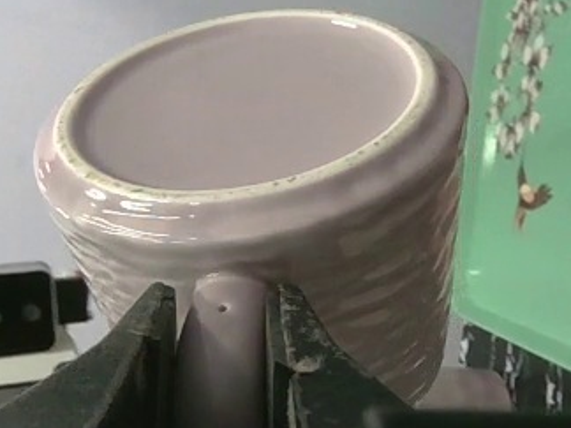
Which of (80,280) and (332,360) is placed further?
(80,280)

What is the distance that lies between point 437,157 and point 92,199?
69 millimetres

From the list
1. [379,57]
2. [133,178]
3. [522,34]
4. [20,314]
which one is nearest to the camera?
[133,178]

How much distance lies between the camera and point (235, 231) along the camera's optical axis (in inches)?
5.58

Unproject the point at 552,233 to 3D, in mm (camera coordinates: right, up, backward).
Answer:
(202, -15, -584)

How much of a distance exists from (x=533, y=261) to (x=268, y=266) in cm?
50.2

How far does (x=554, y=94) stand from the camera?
0.601 meters

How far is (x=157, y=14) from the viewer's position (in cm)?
70.7

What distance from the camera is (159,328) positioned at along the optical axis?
0.123 meters

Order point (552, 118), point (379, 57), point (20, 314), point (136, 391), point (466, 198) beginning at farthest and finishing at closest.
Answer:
point (466, 198) > point (552, 118) > point (20, 314) > point (379, 57) > point (136, 391)

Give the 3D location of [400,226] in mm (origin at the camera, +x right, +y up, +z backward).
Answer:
(23, -2, -153)

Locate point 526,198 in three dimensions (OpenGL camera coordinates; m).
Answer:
(0.196, 0.013, -0.629)

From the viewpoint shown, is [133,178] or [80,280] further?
[80,280]

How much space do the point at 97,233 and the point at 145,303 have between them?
0.080ft

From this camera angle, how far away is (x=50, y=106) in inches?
27.23

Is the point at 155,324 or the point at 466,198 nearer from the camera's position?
the point at 155,324

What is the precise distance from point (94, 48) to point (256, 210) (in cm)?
59.9

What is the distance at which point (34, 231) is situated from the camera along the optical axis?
0.693m

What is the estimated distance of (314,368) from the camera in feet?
0.321

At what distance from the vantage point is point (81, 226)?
149 millimetres

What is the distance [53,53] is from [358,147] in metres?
0.589

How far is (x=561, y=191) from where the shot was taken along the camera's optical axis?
576mm

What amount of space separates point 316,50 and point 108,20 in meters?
0.551
